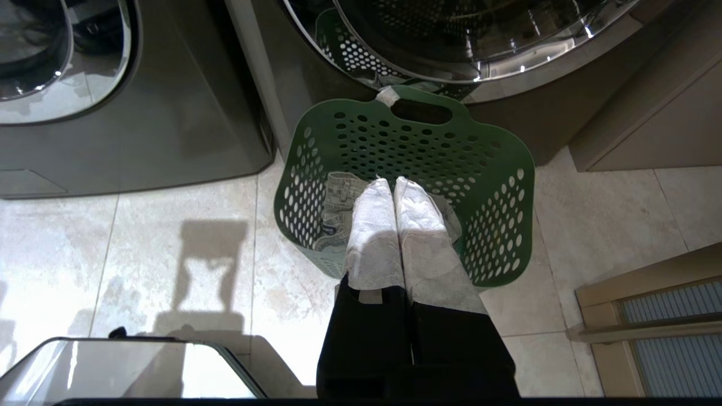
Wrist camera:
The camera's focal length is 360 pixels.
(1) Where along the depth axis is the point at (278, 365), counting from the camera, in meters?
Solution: 0.734 meters.
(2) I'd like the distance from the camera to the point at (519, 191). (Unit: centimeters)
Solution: 60.3 centimeters.
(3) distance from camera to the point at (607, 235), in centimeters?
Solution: 85.7 centimeters.
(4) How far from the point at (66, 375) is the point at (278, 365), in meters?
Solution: 0.347 meters.
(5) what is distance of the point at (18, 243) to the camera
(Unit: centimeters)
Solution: 82.8 centimeters.
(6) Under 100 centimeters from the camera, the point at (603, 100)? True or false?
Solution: True.
